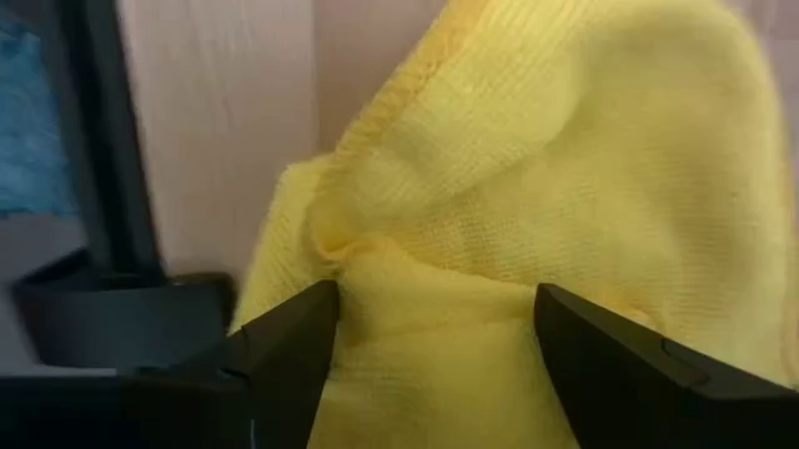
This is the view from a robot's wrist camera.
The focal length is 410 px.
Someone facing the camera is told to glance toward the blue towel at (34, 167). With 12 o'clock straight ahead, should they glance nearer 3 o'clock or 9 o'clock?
3 o'clock
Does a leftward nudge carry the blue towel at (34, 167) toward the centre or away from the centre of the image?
away from the centre
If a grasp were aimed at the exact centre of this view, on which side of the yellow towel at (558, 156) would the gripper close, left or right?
left
